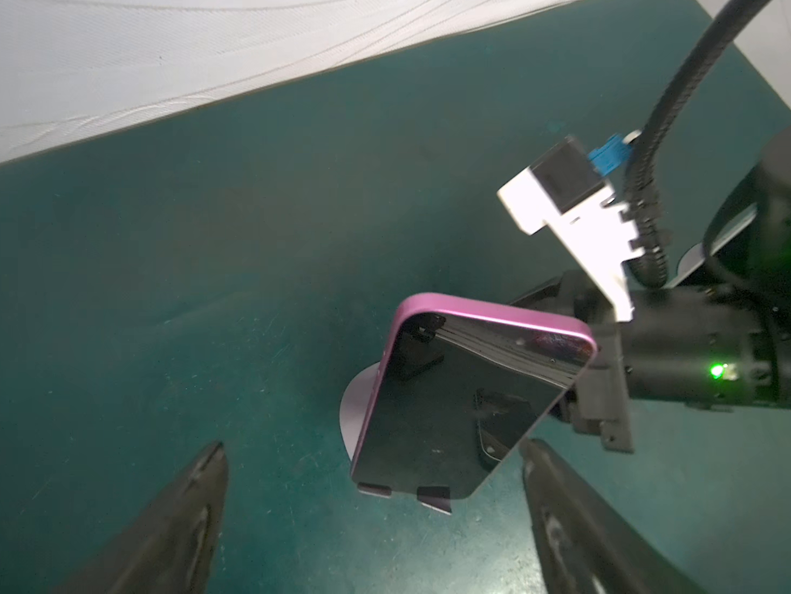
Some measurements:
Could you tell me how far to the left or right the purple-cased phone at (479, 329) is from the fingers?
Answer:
1.4 inches to the right.
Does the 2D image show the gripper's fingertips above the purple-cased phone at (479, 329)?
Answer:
No.
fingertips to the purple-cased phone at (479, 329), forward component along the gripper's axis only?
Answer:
1.4 inches.
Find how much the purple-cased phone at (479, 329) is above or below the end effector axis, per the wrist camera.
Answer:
0.5 inches up.
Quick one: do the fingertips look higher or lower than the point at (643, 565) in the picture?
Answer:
Higher.
